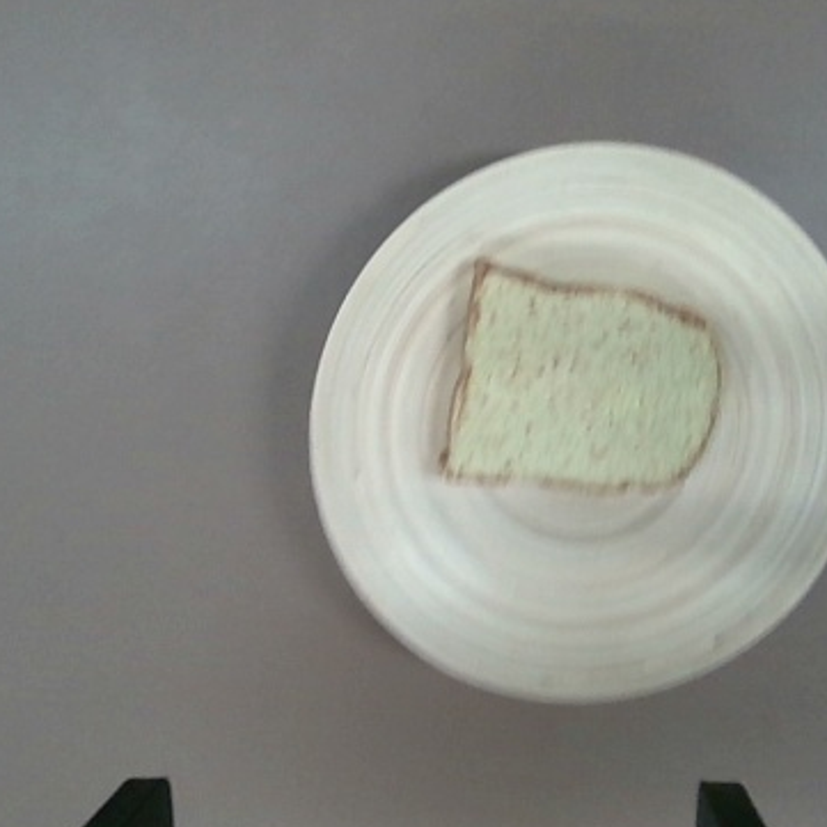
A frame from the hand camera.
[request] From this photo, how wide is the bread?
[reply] That'd be about 140 mm.
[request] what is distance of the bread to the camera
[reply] 479 mm.
